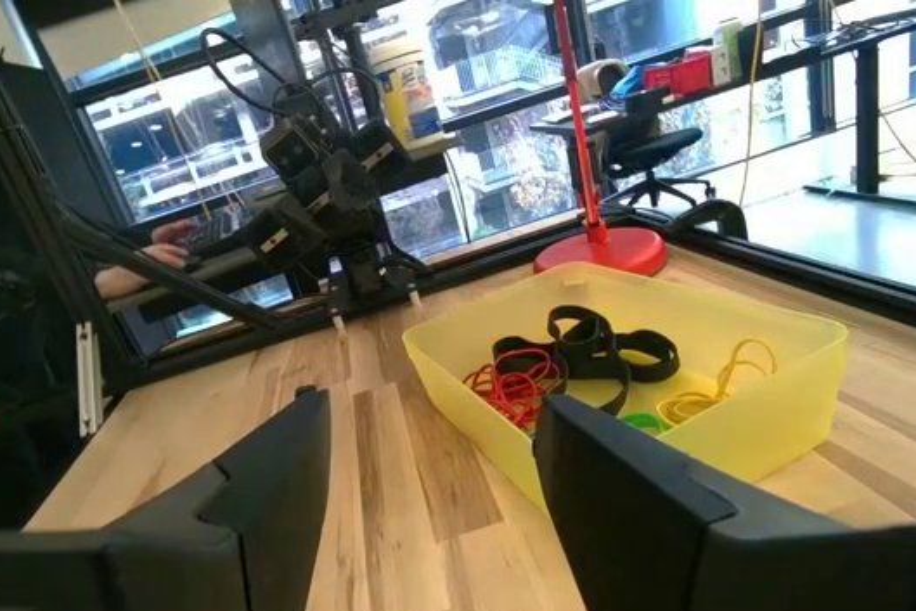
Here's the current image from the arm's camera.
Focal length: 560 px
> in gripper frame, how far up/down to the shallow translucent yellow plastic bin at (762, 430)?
Down: 103mm
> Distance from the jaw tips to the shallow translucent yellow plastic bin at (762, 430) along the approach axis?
155mm
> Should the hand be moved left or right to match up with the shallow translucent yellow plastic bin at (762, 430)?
Right
